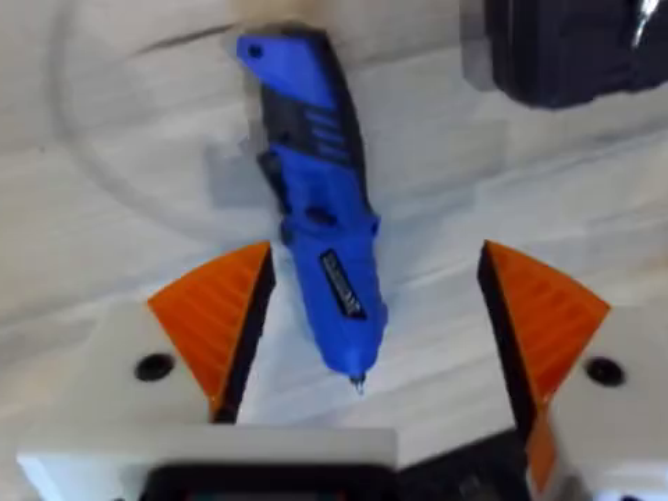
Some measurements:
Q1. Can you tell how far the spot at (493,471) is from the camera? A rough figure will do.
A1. About 41 centimeters

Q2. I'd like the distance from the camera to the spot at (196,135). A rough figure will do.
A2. About 28 centimeters

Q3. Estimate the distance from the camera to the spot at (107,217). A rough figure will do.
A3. About 29 centimeters

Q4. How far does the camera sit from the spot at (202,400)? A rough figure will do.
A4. About 14 centimeters

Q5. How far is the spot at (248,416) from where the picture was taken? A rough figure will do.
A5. About 37 centimeters

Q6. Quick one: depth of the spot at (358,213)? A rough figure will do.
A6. About 28 centimeters

